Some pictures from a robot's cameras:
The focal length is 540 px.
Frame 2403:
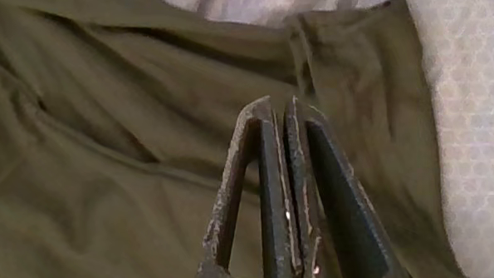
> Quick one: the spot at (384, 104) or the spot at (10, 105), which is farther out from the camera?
The spot at (10, 105).
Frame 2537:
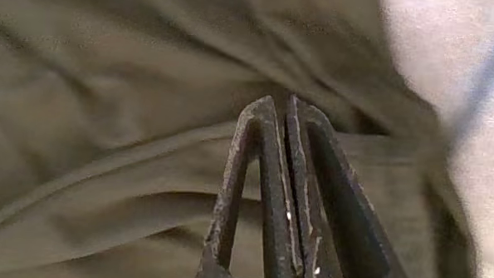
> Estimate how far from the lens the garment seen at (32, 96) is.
Approximately 230 mm.
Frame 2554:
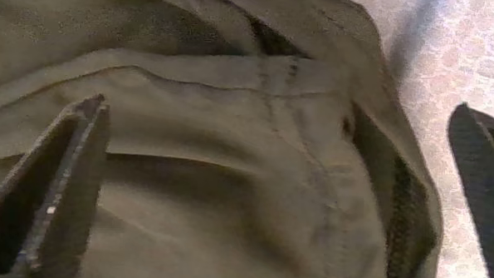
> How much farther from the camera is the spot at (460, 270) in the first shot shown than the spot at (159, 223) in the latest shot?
75 mm.
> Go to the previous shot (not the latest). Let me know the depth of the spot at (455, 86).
Approximately 228 mm.
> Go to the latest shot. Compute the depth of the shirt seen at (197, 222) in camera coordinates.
Approximately 173 mm.
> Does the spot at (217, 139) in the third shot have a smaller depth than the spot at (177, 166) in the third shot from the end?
Yes.
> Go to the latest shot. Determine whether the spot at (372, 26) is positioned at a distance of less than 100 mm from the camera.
No.
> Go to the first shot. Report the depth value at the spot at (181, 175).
Approximately 285 mm.
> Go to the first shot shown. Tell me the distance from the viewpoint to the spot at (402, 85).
Approximately 262 mm.
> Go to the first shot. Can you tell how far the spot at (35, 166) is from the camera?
Approximately 314 mm.
